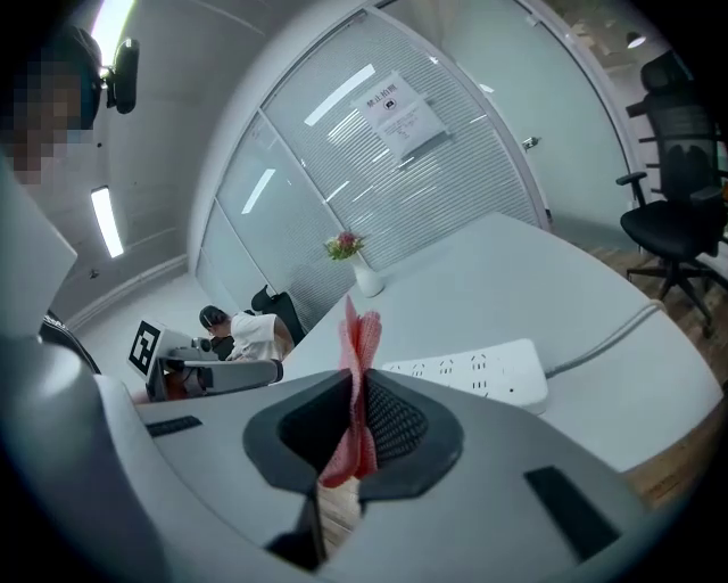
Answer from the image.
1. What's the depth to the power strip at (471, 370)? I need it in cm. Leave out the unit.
17.6
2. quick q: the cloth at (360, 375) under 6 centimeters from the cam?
no
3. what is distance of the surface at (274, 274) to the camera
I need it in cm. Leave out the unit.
169.8
